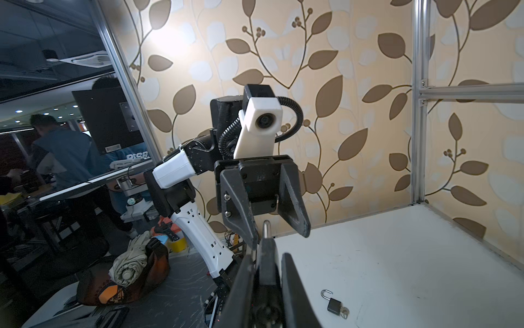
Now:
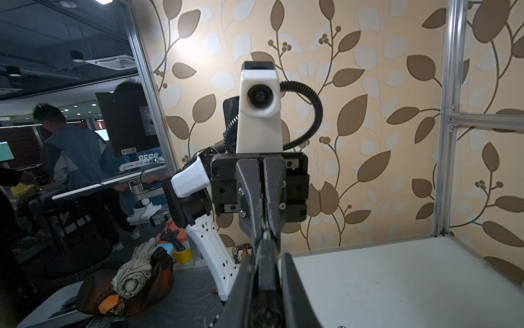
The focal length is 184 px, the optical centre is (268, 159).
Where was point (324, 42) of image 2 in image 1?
[297, 25]
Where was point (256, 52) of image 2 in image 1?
[231, 40]
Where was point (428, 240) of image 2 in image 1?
[405, 209]
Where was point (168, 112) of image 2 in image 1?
[148, 106]
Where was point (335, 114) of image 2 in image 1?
[312, 96]
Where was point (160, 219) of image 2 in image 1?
[154, 214]
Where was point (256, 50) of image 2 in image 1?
[231, 38]
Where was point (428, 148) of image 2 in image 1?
[402, 123]
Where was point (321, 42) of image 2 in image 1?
[294, 25]
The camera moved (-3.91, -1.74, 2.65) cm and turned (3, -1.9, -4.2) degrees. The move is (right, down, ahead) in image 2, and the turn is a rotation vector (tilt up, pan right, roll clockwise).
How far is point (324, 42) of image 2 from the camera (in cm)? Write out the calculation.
In image 1: (297, 25)
Lens distortion: small, but non-square pixels can throw off triangulation
Estimated depth ≈ 62.0 cm
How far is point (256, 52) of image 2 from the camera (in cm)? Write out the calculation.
In image 1: (231, 40)
Lens distortion: small, but non-square pixels can throw off triangulation
Estimated depth ≈ 63.1 cm
